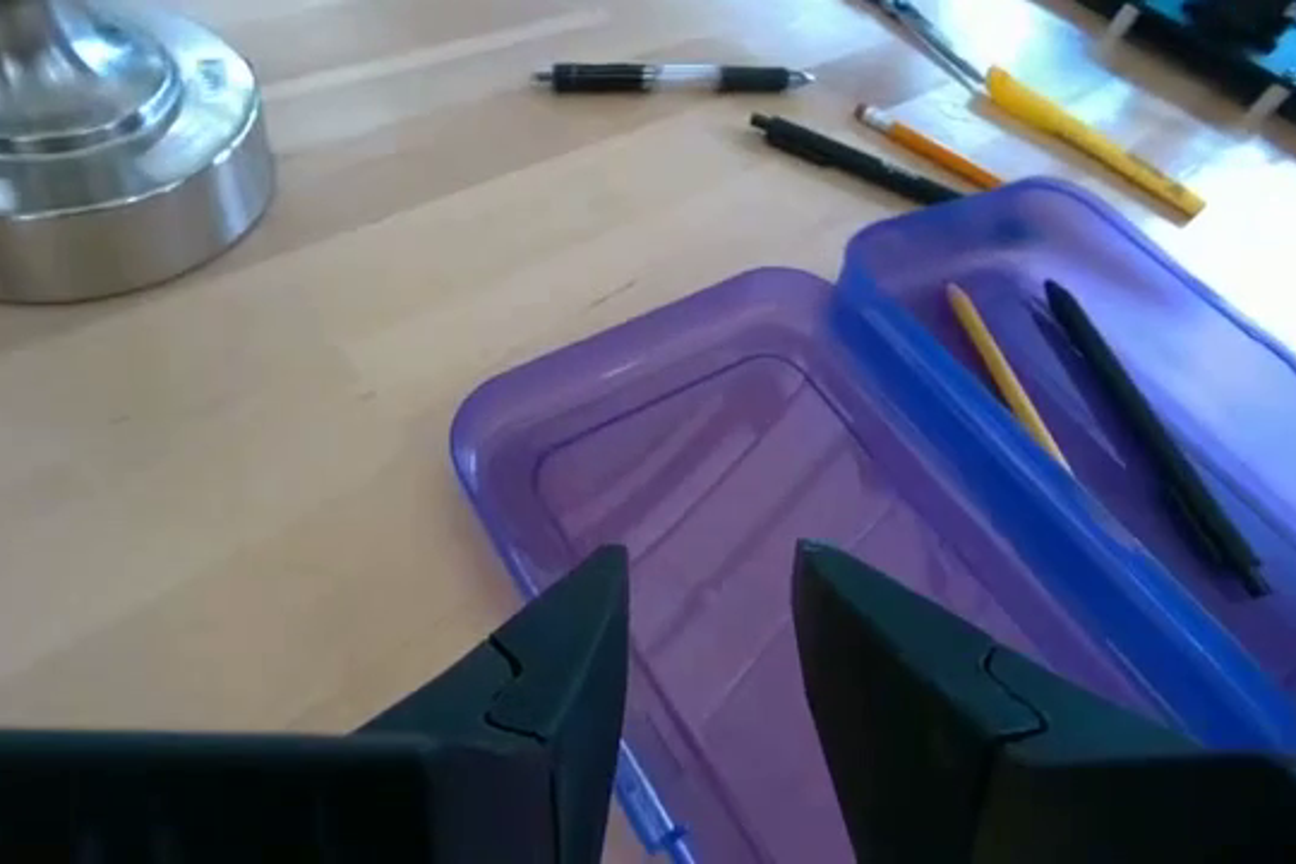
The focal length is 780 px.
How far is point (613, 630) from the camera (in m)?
0.08
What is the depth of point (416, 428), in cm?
23.4
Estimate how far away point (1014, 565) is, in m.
0.25
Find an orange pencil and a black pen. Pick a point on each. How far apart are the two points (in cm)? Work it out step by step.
Orange pencil: at (872, 116), depth ≈ 39.5 cm
Black pen: at (1196, 507), depth ≈ 27.0 cm
Gap across the image ≈ 20.3 cm
Depth gap = 39.5 - 27.0 = 12.5 cm
Distance = √(gap across the image² + depth gap²) = √(20.3² + 12.5²) = 23.8 cm
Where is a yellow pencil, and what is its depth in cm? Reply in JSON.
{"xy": [1004, 375], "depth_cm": 29.3}
